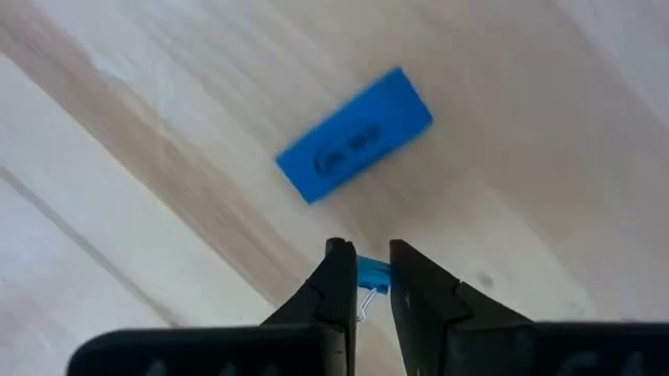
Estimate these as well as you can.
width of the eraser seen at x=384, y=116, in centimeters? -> 2.0 cm
